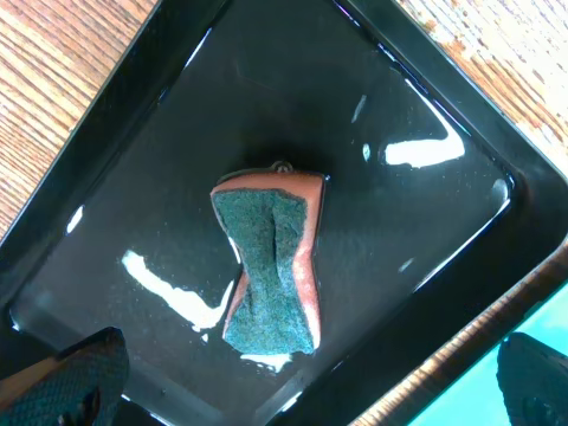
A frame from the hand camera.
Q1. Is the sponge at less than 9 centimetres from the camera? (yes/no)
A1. no

